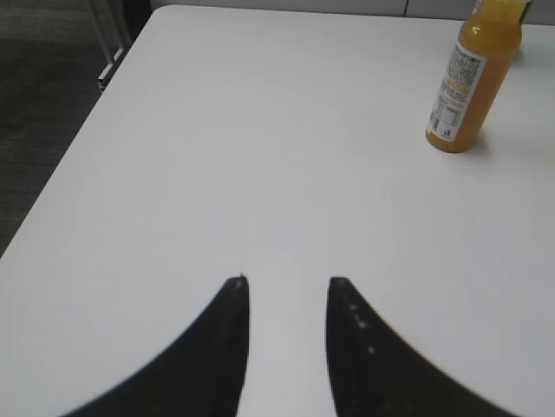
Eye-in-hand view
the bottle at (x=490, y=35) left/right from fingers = Right by 17.8cm
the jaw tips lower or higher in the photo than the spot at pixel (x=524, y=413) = Higher
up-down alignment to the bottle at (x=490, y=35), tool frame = Up by 7.3cm
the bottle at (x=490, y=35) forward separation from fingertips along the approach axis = 29.8cm
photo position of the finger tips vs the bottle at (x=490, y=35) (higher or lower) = Lower
